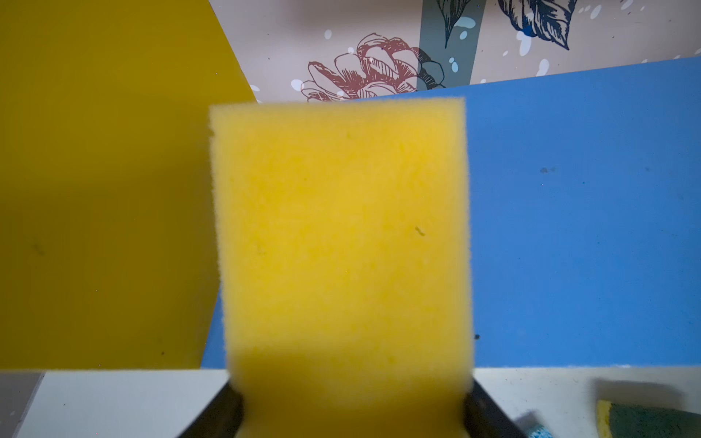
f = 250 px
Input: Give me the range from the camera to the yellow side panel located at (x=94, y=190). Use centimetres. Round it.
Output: Estimated at 9 cm.
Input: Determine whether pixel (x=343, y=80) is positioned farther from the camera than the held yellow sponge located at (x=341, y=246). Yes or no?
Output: Yes
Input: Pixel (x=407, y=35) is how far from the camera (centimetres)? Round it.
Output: That's 35 cm.
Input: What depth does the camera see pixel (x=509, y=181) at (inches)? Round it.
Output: Looks like 7 in.
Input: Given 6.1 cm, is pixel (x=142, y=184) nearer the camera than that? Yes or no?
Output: No
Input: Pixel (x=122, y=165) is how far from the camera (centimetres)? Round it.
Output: Pixel (x=122, y=165) sits about 10 cm away.
